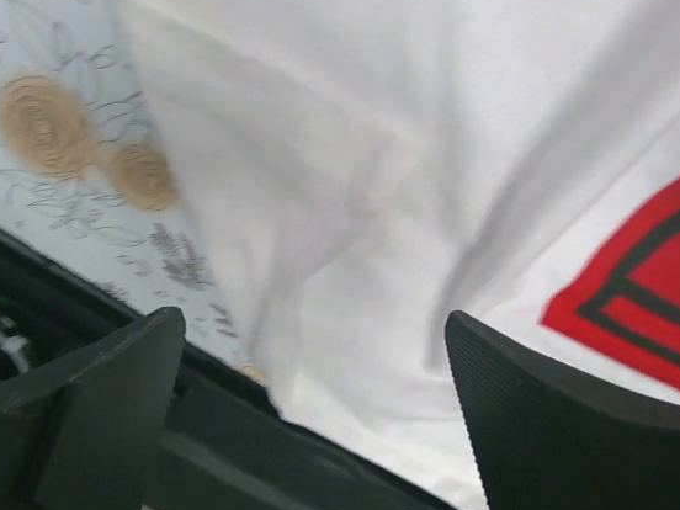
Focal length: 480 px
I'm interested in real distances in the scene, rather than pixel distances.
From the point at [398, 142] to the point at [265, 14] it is 6.1cm.
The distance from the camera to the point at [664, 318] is 19.6cm.
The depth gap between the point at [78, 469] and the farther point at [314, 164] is 9.3cm.
